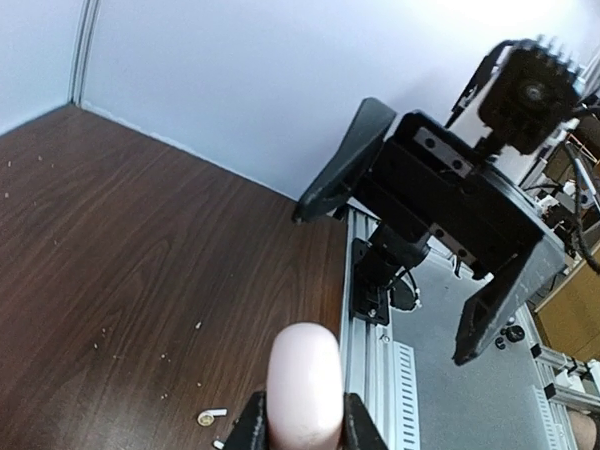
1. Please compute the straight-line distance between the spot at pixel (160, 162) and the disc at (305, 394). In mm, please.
605
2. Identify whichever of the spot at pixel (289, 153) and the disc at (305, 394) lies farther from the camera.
spot at pixel (289, 153)
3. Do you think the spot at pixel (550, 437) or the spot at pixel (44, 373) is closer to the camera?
spot at pixel (44, 373)
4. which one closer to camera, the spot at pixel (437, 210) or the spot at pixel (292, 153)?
spot at pixel (437, 210)
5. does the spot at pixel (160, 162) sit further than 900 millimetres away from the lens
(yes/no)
no
